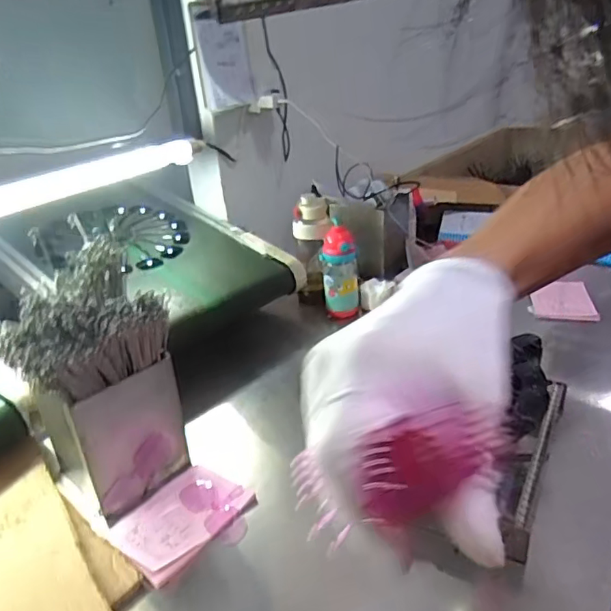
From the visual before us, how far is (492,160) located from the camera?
235.2 centimetres

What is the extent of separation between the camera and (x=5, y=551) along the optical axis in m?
0.698

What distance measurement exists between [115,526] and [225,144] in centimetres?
91.0

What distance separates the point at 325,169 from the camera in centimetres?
154.4

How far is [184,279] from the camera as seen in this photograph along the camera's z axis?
111.5 centimetres

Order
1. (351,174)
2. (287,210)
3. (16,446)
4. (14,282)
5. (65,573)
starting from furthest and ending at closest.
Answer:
(287,210), (351,174), (14,282), (16,446), (65,573)

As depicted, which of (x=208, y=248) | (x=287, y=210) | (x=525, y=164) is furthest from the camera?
(x=525, y=164)

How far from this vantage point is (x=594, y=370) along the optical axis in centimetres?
197.2

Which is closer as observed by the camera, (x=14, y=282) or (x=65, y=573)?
(x=65, y=573)

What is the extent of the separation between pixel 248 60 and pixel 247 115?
12.2cm

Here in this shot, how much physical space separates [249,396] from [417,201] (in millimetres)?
814

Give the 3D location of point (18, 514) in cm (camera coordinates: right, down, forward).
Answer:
(-39.8, 29.0, 74.2)

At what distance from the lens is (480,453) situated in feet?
0.716

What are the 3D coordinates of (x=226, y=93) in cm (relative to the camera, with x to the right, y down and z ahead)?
(-18.1, -48.4, 122.5)

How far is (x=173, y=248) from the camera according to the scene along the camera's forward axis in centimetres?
123.6

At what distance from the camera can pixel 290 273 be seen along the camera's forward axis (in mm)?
1216

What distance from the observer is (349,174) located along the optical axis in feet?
4.433

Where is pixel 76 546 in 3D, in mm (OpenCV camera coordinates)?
(-295, 311, 691)

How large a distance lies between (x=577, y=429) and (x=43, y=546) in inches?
32.96

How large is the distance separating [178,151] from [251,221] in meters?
0.287

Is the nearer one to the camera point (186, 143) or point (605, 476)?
point (605, 476)

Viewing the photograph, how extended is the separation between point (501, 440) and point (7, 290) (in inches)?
43.71

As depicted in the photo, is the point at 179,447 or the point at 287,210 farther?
the point at 287,210
